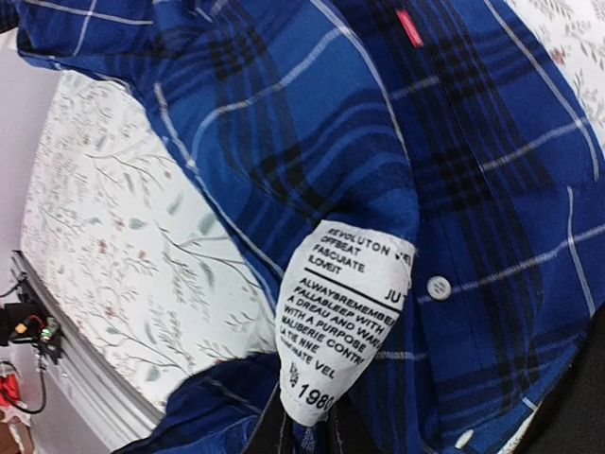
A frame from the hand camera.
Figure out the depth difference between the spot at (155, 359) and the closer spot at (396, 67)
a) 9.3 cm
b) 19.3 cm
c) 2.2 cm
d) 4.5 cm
a) 9.3 cm
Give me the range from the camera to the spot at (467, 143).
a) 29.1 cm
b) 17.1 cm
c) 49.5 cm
b) 17.1 cm
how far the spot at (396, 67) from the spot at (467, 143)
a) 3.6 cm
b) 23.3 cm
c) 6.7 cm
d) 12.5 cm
c) 6.7 cm
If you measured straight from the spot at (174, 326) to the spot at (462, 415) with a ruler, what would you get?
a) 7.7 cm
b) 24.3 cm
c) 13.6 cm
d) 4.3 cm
b) 24.3 cm
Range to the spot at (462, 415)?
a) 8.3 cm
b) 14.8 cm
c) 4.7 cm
b) 14.8 cm
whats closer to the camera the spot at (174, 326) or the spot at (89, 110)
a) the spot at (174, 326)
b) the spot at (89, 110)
a) the spot at (174, 326)
